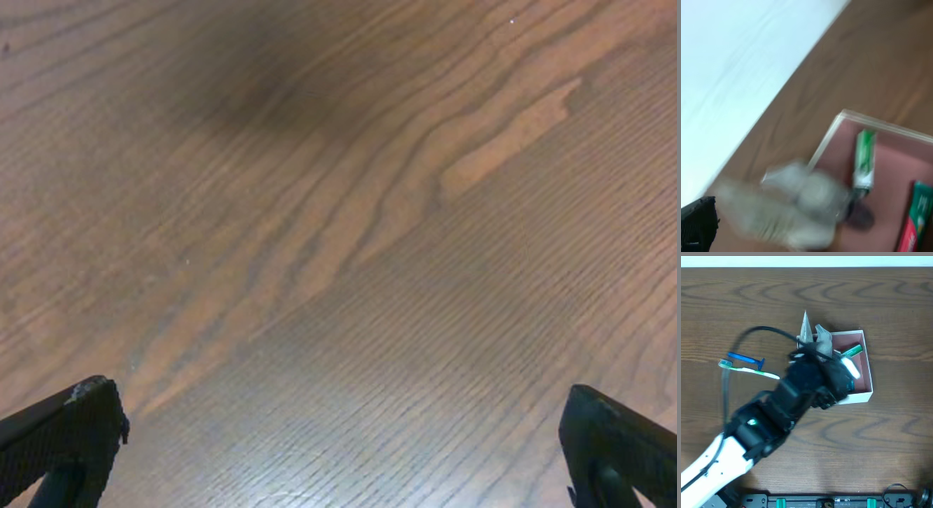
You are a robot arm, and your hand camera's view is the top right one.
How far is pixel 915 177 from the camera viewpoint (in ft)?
1.067

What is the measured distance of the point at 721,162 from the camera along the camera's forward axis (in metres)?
0.584

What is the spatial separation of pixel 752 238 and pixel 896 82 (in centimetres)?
40.4

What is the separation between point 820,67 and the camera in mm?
576

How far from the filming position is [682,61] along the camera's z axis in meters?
0.452

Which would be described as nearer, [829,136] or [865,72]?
[829,136]

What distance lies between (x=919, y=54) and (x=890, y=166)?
9.30 inches

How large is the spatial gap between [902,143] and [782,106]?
0.340m

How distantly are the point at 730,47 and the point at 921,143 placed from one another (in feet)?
1.388

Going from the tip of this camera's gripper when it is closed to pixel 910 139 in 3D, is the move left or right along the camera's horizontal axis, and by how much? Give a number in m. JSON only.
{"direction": "right", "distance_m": 0.128}

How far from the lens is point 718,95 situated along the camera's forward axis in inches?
20.38

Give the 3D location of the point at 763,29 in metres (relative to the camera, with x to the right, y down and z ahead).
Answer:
(-0.099, -0.221, 0.528)

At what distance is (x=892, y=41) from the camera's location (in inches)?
19.18

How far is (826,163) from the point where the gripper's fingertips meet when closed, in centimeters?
25.2

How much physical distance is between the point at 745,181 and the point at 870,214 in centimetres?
29.9

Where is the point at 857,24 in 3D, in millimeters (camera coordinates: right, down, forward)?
(132, -262, 580)

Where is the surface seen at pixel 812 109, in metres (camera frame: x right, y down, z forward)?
(0.013, -0.037, 0.518)

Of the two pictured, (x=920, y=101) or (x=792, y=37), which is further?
(x=792, y=37)

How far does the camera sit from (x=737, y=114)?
0.564 m

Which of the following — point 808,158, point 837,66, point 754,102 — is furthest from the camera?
point 754,102

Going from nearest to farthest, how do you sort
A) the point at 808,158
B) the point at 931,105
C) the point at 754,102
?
the point at 931,105 → the point at 808,158 → the point at 754,102

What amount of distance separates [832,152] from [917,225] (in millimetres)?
151

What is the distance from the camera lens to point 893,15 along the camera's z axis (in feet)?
1.726

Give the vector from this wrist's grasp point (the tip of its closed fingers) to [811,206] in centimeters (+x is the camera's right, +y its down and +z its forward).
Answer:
(0.0, 6.0, 16.8)

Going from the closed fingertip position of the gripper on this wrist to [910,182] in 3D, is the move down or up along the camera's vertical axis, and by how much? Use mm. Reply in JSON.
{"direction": "down", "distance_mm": 50}

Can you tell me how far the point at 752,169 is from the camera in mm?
524

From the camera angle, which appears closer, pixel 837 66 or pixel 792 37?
pixel 837 66
